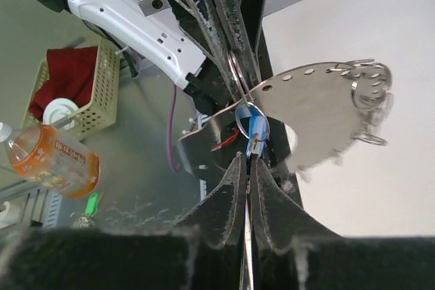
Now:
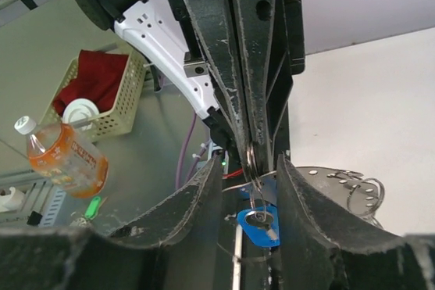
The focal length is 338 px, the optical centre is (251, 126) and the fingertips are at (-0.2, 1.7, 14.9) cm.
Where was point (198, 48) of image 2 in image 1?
out of view
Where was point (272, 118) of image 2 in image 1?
[250, 27]
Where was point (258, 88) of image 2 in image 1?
out of view
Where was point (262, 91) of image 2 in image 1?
out of view
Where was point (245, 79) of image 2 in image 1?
out of view
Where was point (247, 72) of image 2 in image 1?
out of view
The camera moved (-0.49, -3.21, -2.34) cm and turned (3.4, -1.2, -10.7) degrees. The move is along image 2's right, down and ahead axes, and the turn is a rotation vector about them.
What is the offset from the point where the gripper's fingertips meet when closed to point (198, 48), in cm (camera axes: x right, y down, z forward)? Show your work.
In image 1: out of view, so can't triangulate
Depth by eye ~ 21.0 cm
Right of the camera = (x - centre x) * depth / focal length = (198 - 251) * 21.0 / 338 = -3.3 cm
Down from the camera = (y - centre y) * depth / focal length = (48 - 126) * 21.0 / 338 = -4.8 cm
From the fingertips = (right, down, depth) - fingertips = (-3.3, -4.8, 21.0) - (-0.2, 1.7, 14.9) = (-3.1, -6.5, 6.1) cm
Would the fingertips close on that exact spot? no
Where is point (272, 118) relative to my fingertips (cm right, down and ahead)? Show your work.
In image 1: (250, 27)
Lens distortion: small
With the camera's turn undone = (250, 27) rotated by (-3.4, 1.2, 10.7) degrees = (273, 50)
Shift in y = 50 - 118 = -68 px
Pixels from centre = 50 - 126 = -76 px
Depth = (focal length * move down - pixels from centre * move ahead) / shift = (338 * (-3.21) - (-76) * (-2.34)) / (-68) = (-1084.98 - 177.84) / (-68) = -1262.82 / (-68) = 18.6 cm
Right of the camera = (x - centre x) * depth / focal length = (272 - 251) * 18.6 / 338 = 1.2 cm
Down from the camera = (y - centre y) * depth / focal length = (118 - 126) * 18.6 / 338 = -0.4 cm
From the fingertips = (right, down, depth) - fingertips = (1.2, -0.4, 18.6) - (-0.2, 1.7, 14.9) = (1.4, -2.1, 3.7) cm
Would the fingertips close on that exact spot? no
